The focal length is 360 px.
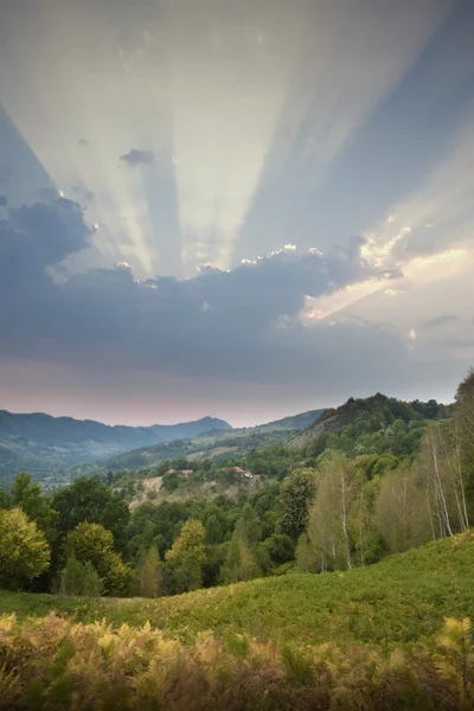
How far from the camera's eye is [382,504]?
147ft

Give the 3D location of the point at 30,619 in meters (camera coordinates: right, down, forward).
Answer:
(-5.42, 6.92, 9.31)

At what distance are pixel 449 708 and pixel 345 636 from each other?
1202 cm

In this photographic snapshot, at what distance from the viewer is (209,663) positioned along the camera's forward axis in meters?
5.79

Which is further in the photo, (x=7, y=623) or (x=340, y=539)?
(x=340, y=539)

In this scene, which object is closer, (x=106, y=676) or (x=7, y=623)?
(x=106, y=676)

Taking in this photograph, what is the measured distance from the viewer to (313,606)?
19016mm

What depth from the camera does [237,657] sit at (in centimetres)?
643

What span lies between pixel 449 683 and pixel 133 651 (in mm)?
5179

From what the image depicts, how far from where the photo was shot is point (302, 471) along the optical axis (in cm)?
7875

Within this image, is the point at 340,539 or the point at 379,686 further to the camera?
the point at 340,539

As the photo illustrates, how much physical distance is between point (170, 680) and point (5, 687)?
2411 millimetres

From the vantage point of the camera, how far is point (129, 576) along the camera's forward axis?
143 ft

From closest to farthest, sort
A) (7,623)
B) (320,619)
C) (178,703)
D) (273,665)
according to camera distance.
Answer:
(178,703), (273,665), (7,623), (320,619)

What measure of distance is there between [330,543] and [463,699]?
45.6 metres

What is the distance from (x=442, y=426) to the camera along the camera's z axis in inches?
1698

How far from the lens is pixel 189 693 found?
4945 mm

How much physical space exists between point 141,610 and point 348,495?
25.7 m

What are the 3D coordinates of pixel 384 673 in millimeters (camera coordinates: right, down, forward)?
(2154, 4645, 5184)

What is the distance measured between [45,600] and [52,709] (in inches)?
1119

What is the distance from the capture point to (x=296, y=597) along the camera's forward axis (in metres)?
21.1

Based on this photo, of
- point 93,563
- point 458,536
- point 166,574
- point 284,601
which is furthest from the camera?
point 166,574

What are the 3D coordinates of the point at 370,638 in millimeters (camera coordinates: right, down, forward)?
(5394, 11436, 14367)
